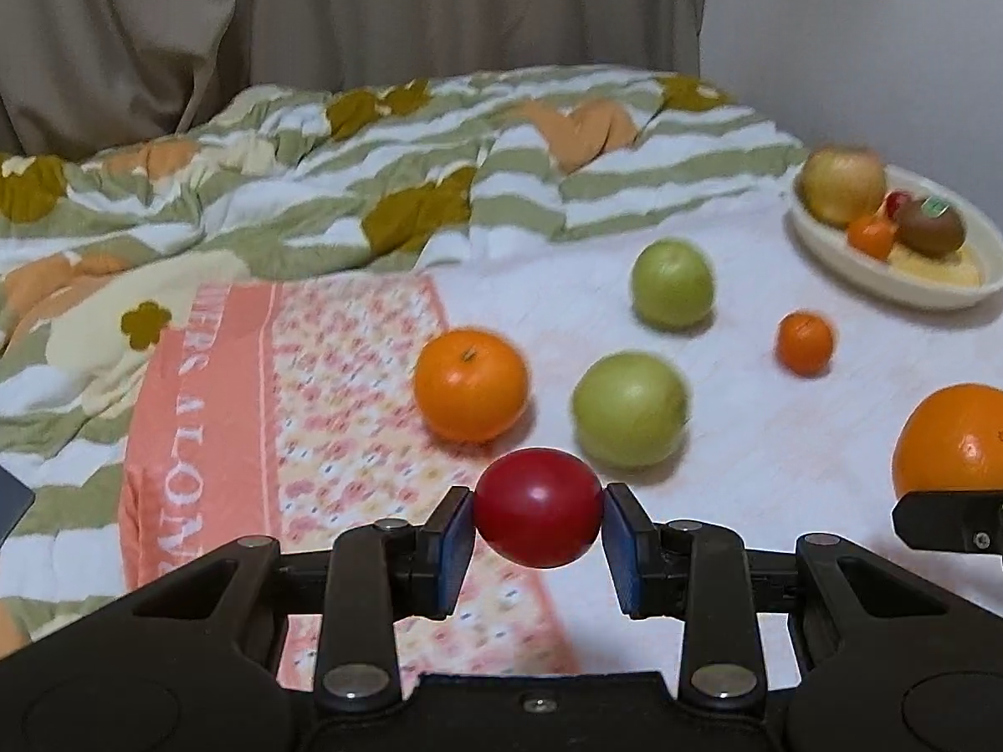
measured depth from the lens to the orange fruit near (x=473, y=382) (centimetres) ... 28.8
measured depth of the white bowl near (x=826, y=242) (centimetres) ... 39.4
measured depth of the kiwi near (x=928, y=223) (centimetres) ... 41.4
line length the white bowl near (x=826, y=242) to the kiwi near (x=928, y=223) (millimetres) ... 111
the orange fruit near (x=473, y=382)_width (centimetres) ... 5.4
